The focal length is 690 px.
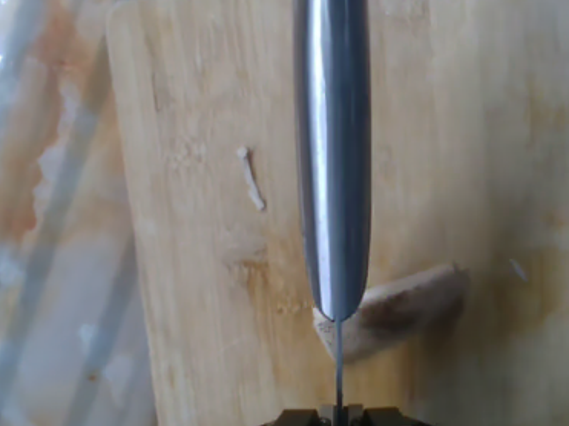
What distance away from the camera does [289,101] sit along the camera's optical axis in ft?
0.984

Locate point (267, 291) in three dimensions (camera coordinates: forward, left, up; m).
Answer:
(0.311, 0.007, -0.035)

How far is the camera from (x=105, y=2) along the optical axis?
32.2cm

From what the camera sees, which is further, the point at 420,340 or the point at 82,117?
the point at 82,117

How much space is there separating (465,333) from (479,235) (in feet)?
0.147

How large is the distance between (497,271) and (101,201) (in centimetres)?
18.4

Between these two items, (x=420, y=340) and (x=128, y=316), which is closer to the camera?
(x=420, y=340)

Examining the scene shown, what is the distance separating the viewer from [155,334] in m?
0.319

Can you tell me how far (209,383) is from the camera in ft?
1.046

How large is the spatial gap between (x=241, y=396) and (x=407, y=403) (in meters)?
0.076

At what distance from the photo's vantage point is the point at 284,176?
0.304 metres

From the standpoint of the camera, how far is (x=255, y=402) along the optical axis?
1.042ft

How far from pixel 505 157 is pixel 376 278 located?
77 millimetres

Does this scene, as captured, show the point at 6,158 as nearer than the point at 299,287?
No

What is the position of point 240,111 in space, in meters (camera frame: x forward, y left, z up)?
(0.303, 0.019, 0.044)

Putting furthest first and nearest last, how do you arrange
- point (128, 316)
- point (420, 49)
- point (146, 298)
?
point (128, 316), point (146, 298), point (420, 49)

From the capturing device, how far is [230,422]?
32.0 cm

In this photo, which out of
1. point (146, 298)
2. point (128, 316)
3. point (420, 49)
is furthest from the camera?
point (128, 316)

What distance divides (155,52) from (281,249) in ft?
0.326

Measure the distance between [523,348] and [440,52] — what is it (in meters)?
0.135

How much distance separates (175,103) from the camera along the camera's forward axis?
1.003ft

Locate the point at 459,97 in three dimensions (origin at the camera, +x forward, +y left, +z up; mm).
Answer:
(291, -75, 50)

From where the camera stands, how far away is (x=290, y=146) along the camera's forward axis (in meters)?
0.302
